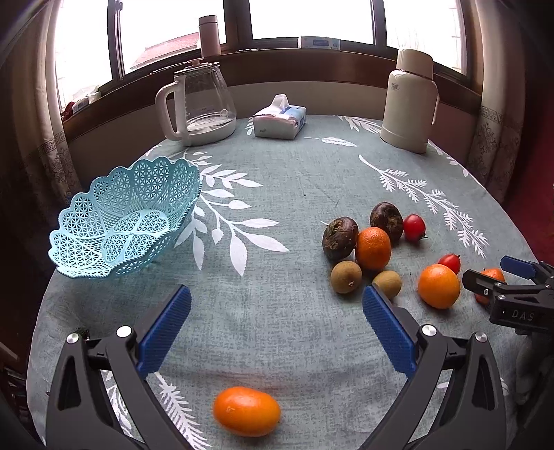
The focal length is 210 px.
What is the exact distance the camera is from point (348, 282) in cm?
16.1

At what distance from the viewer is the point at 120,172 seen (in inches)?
10.16

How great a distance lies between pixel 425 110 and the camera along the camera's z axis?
1.069 ft

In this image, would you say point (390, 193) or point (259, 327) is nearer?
point (259, 327)

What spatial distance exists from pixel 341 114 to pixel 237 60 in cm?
38.3

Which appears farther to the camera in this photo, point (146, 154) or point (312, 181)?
point (146, 154)

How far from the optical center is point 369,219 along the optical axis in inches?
9.34

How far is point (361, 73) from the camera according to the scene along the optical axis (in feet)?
1.71

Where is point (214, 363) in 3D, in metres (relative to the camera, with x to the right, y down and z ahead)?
(-0.044, 0.100, 0.128)

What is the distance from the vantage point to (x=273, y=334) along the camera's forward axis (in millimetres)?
146

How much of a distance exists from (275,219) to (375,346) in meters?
0.17

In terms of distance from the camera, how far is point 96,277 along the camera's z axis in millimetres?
124

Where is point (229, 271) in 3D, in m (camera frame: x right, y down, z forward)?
(-0.043, 0.042, 0.195)

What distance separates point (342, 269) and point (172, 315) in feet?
0.43

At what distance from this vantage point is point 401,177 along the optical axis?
0.985 ft

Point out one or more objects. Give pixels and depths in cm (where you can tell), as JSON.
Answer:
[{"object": "tissue pack", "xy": [280, 120], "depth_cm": 40.2}, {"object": "small oval orange fruit", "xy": [246, 410]}, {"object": "cream thermos jug", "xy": [409, 101], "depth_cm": 32.7}, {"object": "mandarin", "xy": [373, 248], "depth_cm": 16.8}, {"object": "glass kettle", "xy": [199, 104]}, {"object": "empty light-blue lattice basket", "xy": [125, 221], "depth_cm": 24.6}]

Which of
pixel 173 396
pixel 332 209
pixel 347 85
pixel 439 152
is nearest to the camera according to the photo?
pixel 173 396

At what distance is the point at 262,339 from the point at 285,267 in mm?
73
